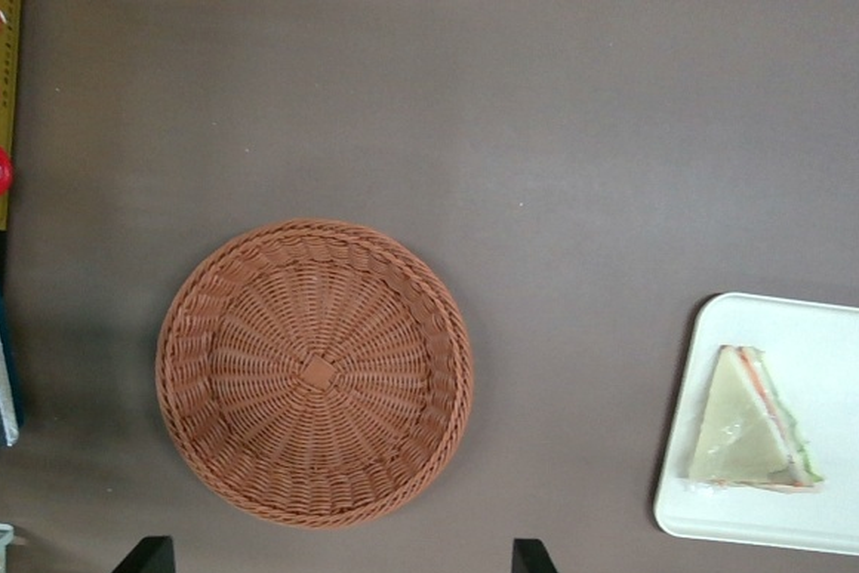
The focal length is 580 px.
If the image were mirrored left to right before planning, on which side, left or right, would the sandwich appear?
Left

Would cropping away the right half of this picture keep the sandwich in view?
No

